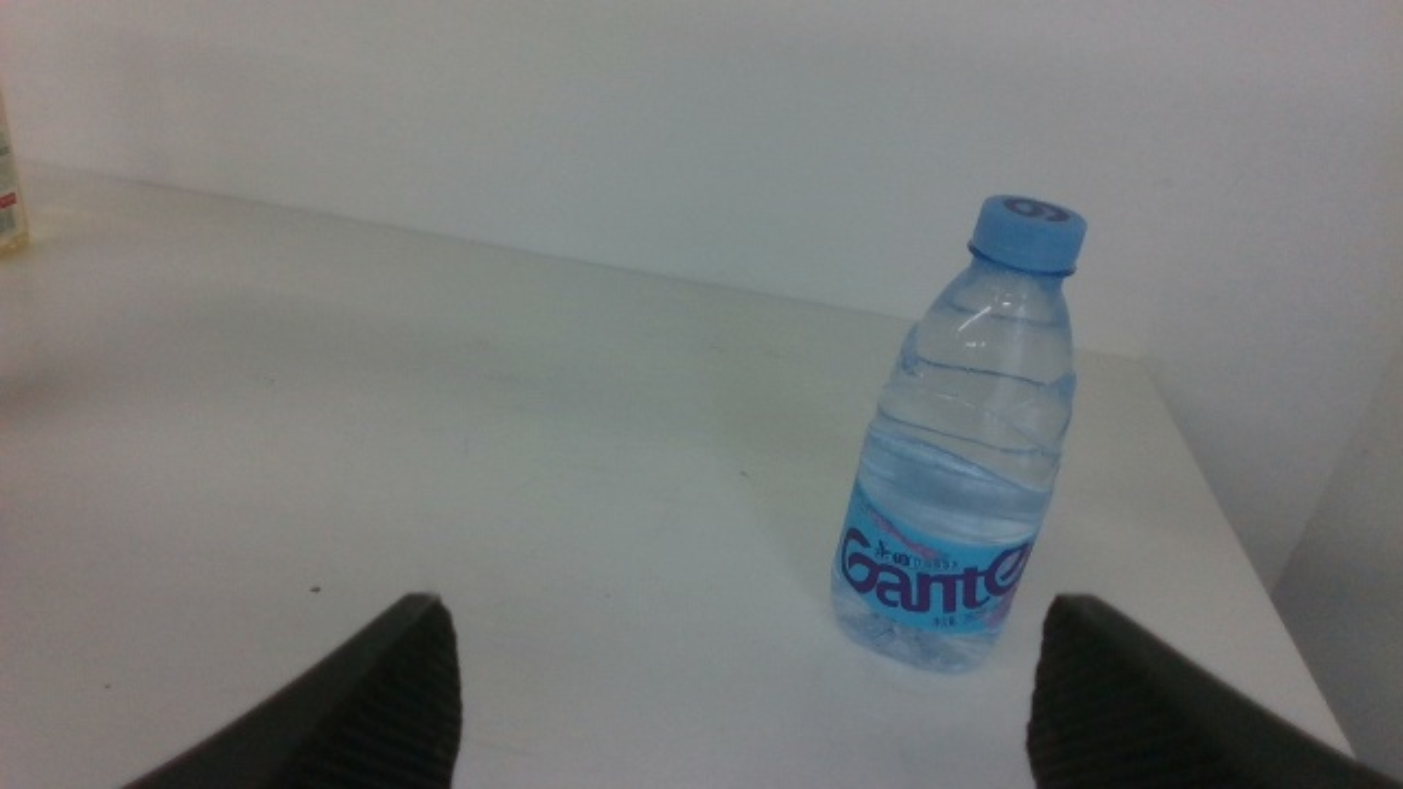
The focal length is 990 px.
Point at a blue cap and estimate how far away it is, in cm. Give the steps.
Location: (1031, 231)
Opposite edges: (978, 217), (1080, 251)
Span in the image = √((1080 − 978)² + (251 − 217)²) = 108 px
True span ≈ 3.1 cm
Depth = focal length × true span ÷ span in the image = 990 × 3.1 ÷ 108 = 28.4 cm
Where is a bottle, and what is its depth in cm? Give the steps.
Location: (961, 448)
Opposite edges: (903, 658), (1034, 200)
Span in the image = √((1034 − 903)² + (658 − 200)²) = 476 px
True span ≈ 16.3 cm
Depth = focal length × true span ÷ span in the image = 990 × 16.3 ÷ 476 = 33.9 cm
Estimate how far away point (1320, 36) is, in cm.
53.9
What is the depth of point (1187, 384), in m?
0.646
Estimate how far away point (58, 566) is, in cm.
34.3
